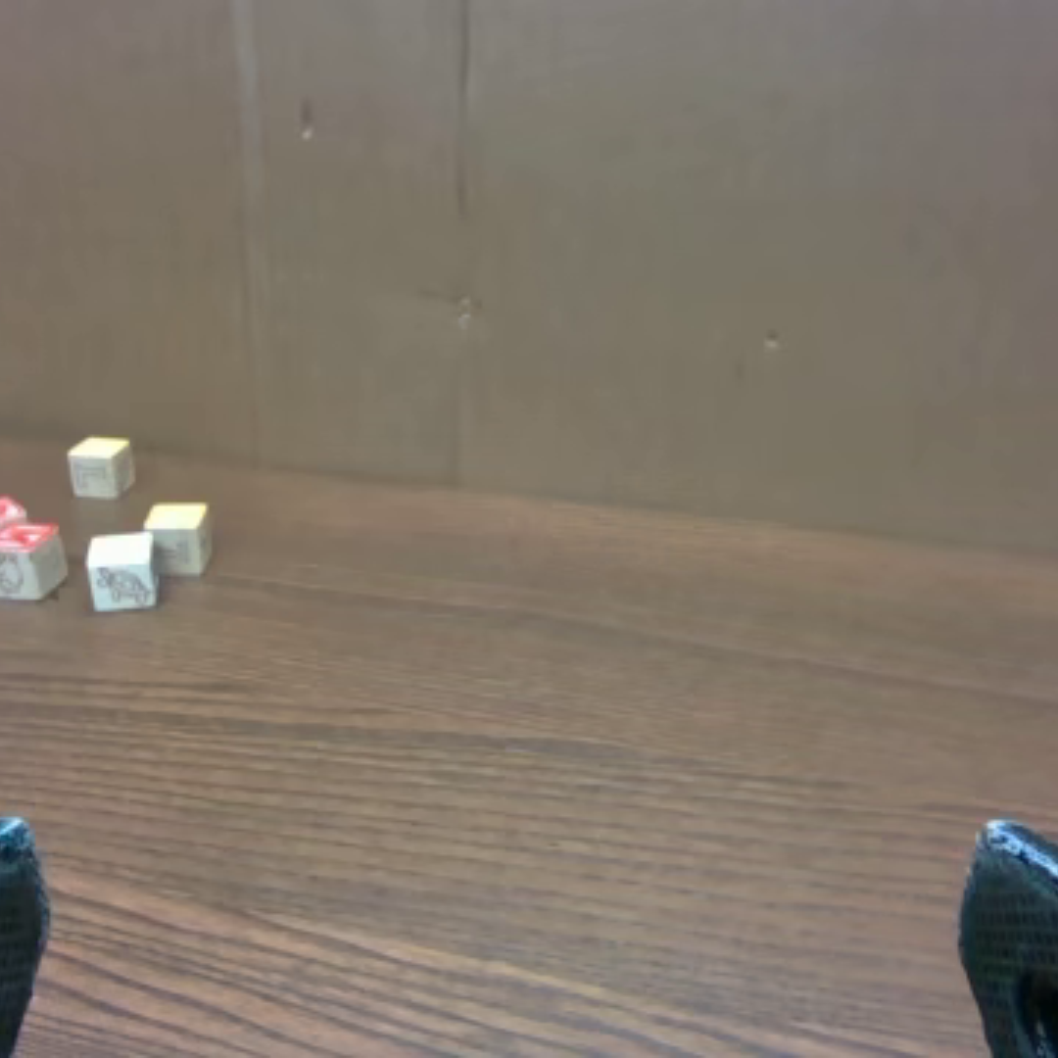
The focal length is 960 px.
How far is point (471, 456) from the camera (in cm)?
64.7
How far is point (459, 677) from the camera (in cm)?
44.9
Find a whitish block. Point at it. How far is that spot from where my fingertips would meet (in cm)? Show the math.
Where the fingertips would meet: pixel (494, 874), depth ≈ 9.5 cm
Whitish block: pixel (124, 577), depth ≈ 48.4 cm
Forward = object depth - fingertip depth = 48.4 - 9.5 = 38.9 cm
Right of the fingertips ≈ -18.9 cm
Down from the fingertips ≈ -0.8 cm
Straight-line distance = sqrt(forward^2 + right^2 + down^2) = sqrt(38.9^2 + (-18.9)^2 + (-0.8)^2) = 43.3 cm
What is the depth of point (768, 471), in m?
0.605
